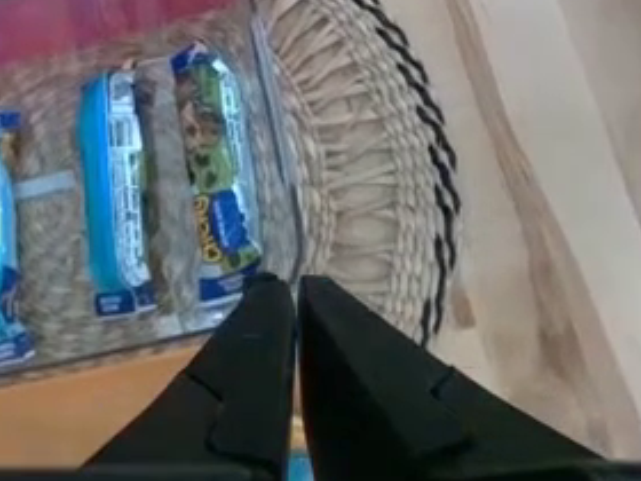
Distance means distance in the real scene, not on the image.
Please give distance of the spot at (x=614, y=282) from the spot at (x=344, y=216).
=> They're about 0.131 m apart.
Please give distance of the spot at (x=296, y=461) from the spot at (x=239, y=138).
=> They're about 0.153 m apart.
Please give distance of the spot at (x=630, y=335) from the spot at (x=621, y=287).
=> They're about 0.022 m apart.
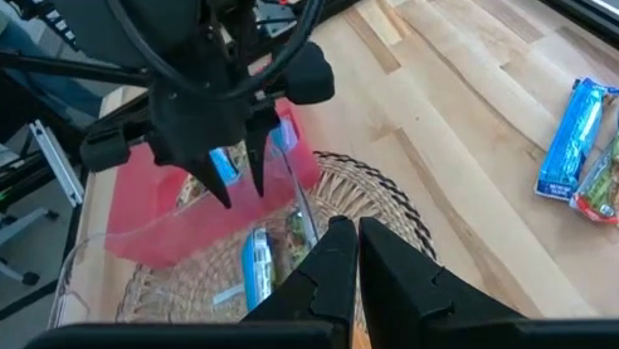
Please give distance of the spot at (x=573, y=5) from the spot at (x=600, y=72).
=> They're about 0.098 m apart.
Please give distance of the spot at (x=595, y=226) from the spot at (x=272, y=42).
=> They're about 0.530 m apart.
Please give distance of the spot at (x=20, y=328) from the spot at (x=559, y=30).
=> They're about 2.301 m apart.
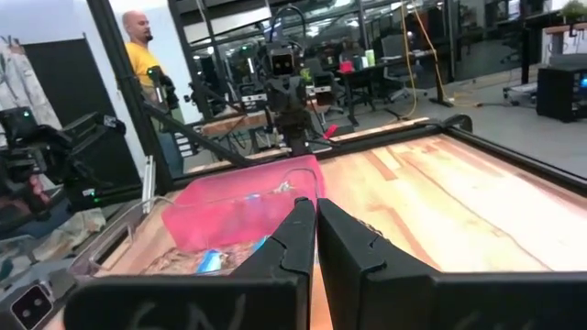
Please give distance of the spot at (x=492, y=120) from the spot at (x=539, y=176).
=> They're about 3.399 m apart.
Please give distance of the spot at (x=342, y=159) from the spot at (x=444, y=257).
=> They're about 0.414 m apart.
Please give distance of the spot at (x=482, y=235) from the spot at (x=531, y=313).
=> They're about 0.395 m apart.
